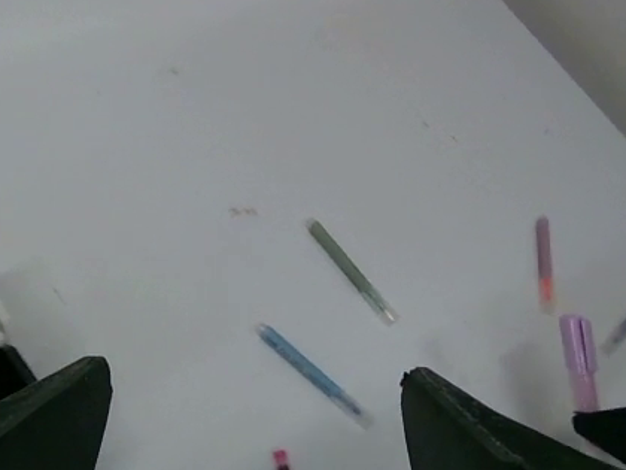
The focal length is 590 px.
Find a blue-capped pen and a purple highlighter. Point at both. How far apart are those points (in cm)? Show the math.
Blue-capped pen: pixel (307, 369), depth ~ 46.9 cm
Purple highlighter: pixel (576, 326), depth ~ 43.0 cm
Offset across the image ~ 20.0 cm
Depth offset = 46.9 - 43.0 = 3.9 cm
Straight-line distance = sqrt(offset across the image**2 + depth offset**2) = sqrt(20.0**2 + 3.9**2) = 20.4 cm
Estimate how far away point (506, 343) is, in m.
0.55
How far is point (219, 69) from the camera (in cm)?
59.0
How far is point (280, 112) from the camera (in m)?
0.59
